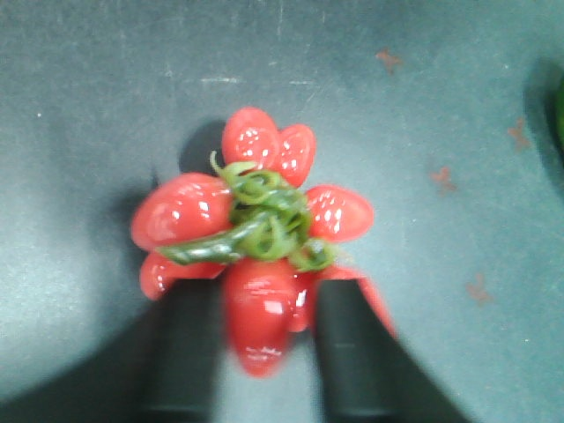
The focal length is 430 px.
depth of the surface at (159, 194)
[A] 62 millimetres
[B] 127 millimetres
B
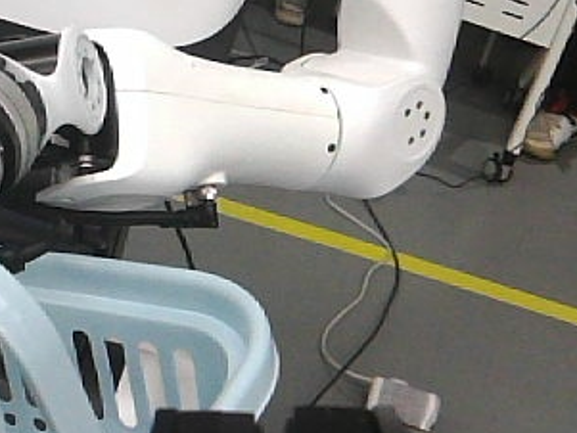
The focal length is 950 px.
depth of the surface at (549, 253)
[A] 2199 millimetres
[B] 4054 millimetres
A
